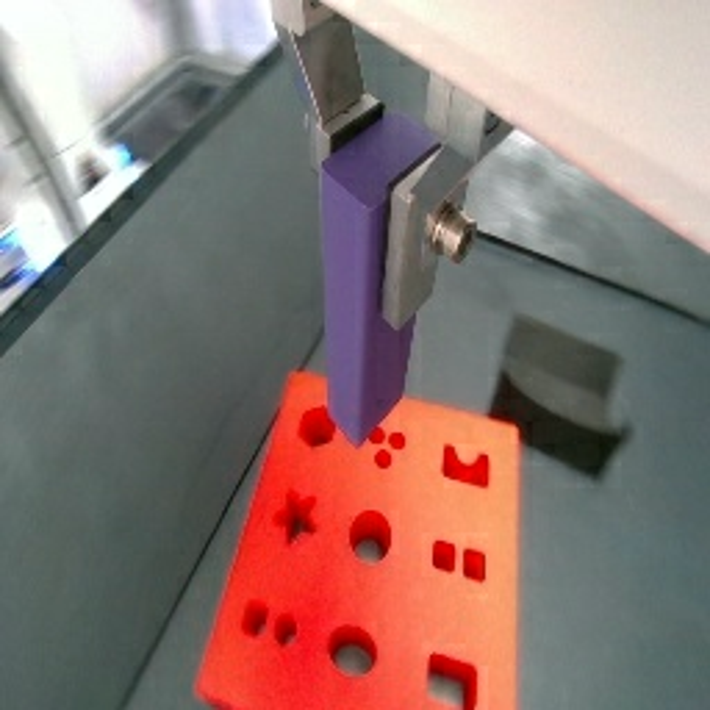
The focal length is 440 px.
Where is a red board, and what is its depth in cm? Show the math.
Position in the image: (395, 556)
Edge pixels: (242, 542), (517, 542)
Span in the image = 517 - 242 = 275 px
Physical span ~ 23.1 cm
Depth = focal length * physical span / span in the image = 440 * 23.1 / 275 = 37.0 cm
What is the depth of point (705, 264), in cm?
51.6
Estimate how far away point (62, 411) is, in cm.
34.6
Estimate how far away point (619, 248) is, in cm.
55.0
